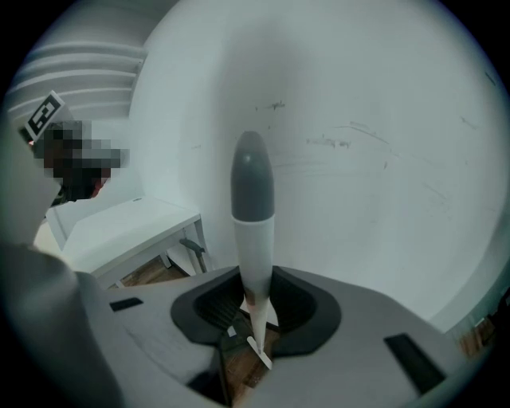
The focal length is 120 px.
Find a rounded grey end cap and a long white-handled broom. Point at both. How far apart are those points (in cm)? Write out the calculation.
Rounded grey end cap: at (251, 178), depth ~ 6.2 cm
Long white-handled broom: at (253, 239), depth ~ 7.4 cm
Gap across the image ~ 3.5 cm
Depth gap = 7.4 - 6.2 = 1.2 cm
Distance = sqrt(gap across the image**2 + depth gap**2) = sqrt(3.5**2 + 1.2**2) = 3.7 cm
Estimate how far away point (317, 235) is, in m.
0.268
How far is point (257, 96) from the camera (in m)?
0.225
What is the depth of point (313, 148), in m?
0.216
